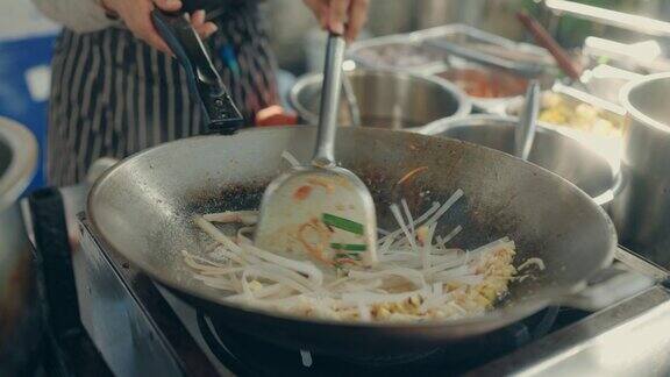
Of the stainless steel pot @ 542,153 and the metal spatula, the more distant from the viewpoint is the stainless steel pot.
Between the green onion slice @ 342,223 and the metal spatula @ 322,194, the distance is 3.0 centimeters.
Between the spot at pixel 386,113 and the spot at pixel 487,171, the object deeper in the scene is the spot at pixel 386,113.
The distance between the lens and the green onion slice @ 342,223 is 82.4 centimeters.
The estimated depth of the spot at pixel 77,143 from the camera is 124.7 centimeters.
